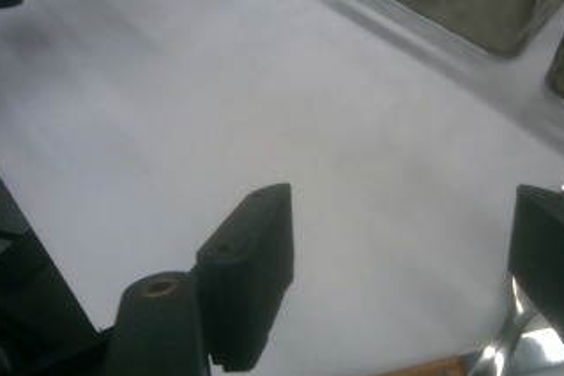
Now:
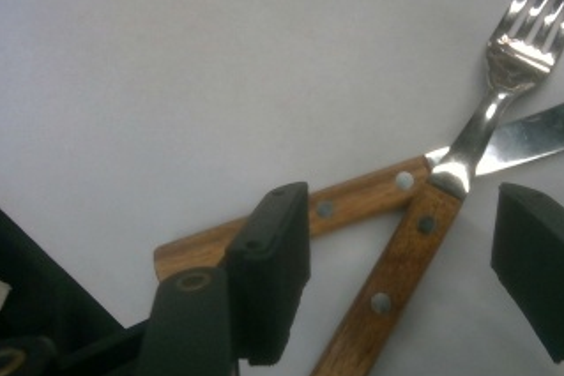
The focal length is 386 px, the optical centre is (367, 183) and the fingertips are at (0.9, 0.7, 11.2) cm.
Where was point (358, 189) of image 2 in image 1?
out of view
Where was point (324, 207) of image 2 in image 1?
out of view
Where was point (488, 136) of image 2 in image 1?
[514, 344]
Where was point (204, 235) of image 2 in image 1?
out of view
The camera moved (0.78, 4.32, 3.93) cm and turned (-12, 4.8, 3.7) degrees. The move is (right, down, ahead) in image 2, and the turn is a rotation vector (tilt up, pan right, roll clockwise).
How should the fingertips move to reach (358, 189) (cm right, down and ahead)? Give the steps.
Match in image 1: out of view, so can't triangulate
Depth by eye ~ 12.7 cm
Right of the camera = (x - centre x) * depth / focal length = (358 - 367) * 12.7 / 386 = -0.3 cm
Down from the camera = (y - centre y) * depth / focal length = (189 - 183) * 12.7 / 386 = 0.2 cm
From the fingertips = (right, down, depth) - fingertips = (-0.3, 0.2, 12.7) - (0.9, 0.7, 11.2) = (-1.2, -0.5, 1.5) cm
Between the fingers? no
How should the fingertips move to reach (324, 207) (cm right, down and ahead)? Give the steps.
Match in image 1: out of view, so can't triangulate
Depth by eye ~ 12.7 cm
Right of the camera = (x - centre x) * depth / focal length = (324 - 367) * 12.7 / 386 = -1.4 cm
Down from the camera = (y - centre y) * depth / focal length = (207 - 183) * 12.7 / 386 = 0.8 cm
From the fingertips = (right, down, depth) - fingertips = (-1.4, 0.8, 12.7) - (0.9, 0.7, 11.2) = (-2.3, 0.1, 1.5) cm
Between the fingers? maybe
